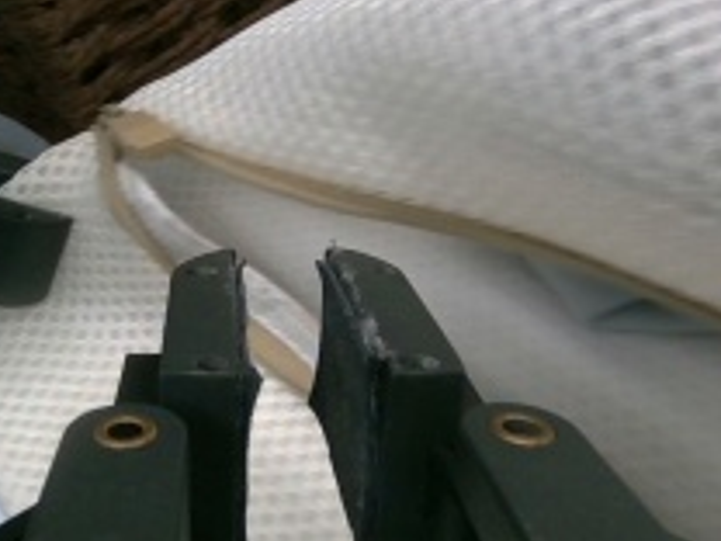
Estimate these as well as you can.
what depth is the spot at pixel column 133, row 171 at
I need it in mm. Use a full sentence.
From where the picture was taken, the spot at pixel column 133, row 171 is about 158 millimetres away.
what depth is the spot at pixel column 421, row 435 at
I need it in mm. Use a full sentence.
From where the picture was taken, the spot at pixel column 421, row 435 is about 74 millimetres away.
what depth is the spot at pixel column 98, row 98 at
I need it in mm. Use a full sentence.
From where the picture was taken, the spot at pixel column 98, row 98 is about 191 millimetres away.
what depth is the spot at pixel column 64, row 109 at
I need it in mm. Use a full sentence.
From where the picture was taken, the spot at pixel column 64, row 109 is about 188 millimetres away.
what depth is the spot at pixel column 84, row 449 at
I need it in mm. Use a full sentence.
From where the picture was taken, the spot at pixel column 84, row 449 is about 62 millimetres away.
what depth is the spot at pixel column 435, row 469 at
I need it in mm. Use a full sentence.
From where the picture was taken, the spot at pixel column 435, row 469 is about 74 millimetres away.
